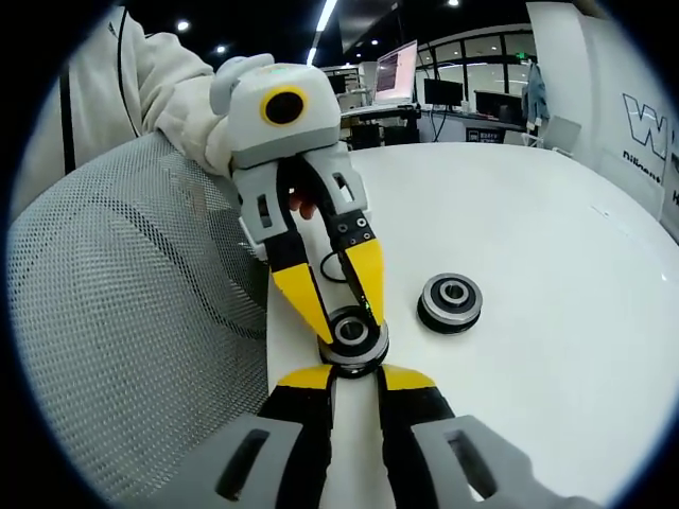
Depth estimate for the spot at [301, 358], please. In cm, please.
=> Around 13.3 cm
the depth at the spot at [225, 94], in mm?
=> Around 99 mm
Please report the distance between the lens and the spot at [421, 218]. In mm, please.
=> Around 244 mm
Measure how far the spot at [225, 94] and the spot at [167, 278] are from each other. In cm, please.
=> Around 13.3 cm
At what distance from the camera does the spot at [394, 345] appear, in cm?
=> Around 13.3 cm
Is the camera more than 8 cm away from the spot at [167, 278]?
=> Yes
